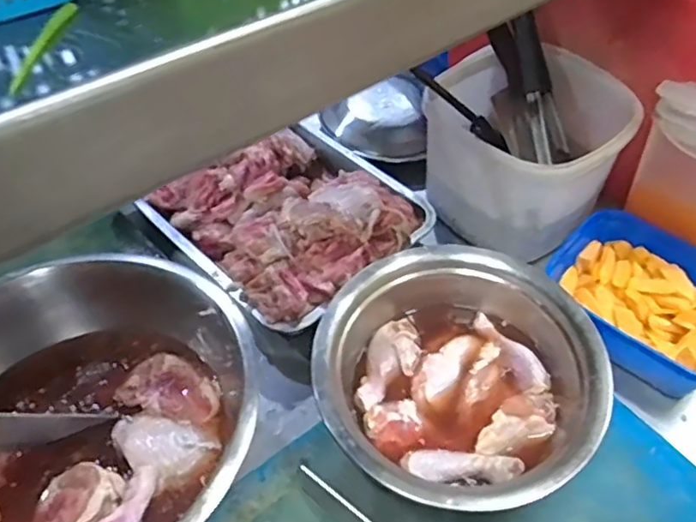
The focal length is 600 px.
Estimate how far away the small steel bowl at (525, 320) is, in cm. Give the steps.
Opposite edges: (311, 382), (613, 382)
Real span ≈ 28.0 cm
Span in pixels = 613 - 311 = 302 px
Depth = focal length * real span / span in pixels = 600 * 28.0 / 302 = 55.6 cm
